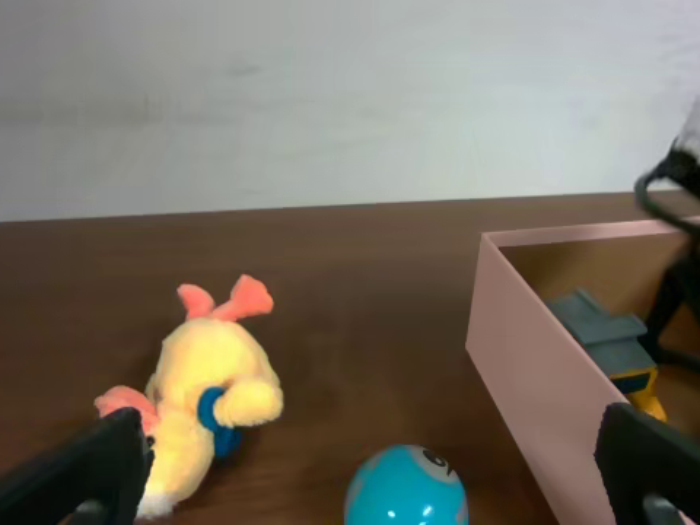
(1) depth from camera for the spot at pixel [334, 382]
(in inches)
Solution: 13.6 inches
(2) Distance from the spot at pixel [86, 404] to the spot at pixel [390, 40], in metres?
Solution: 0.474 metres
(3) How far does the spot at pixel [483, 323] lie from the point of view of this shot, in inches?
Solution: 13.2 inches
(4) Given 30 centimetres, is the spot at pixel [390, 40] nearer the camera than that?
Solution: No
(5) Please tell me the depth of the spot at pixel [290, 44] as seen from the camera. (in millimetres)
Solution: 540 millimetres
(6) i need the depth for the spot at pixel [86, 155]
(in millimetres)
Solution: 575 millimetres
